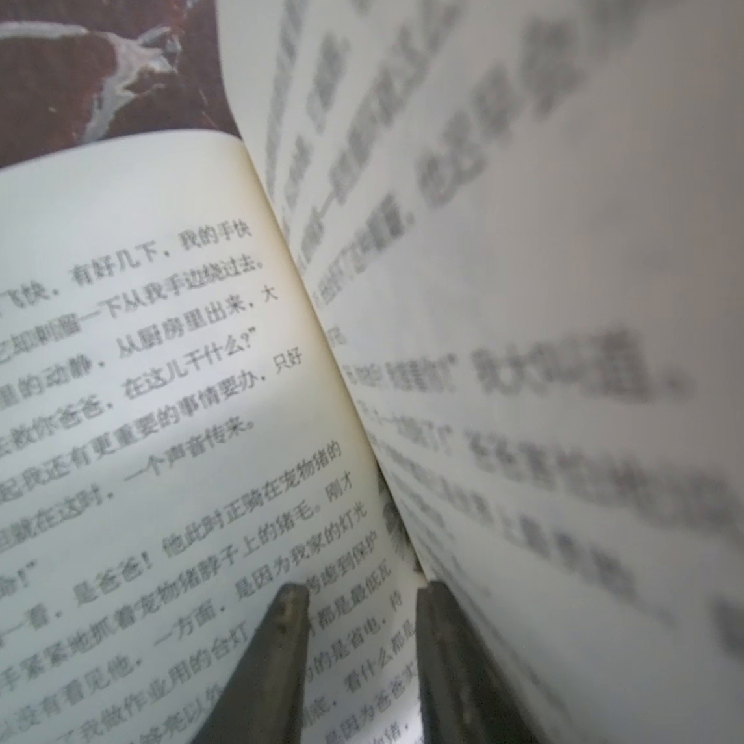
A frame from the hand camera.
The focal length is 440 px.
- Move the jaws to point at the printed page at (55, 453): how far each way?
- left: 2.2 inches, then up: 1.4 inches
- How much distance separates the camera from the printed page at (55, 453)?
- 3.2 inches
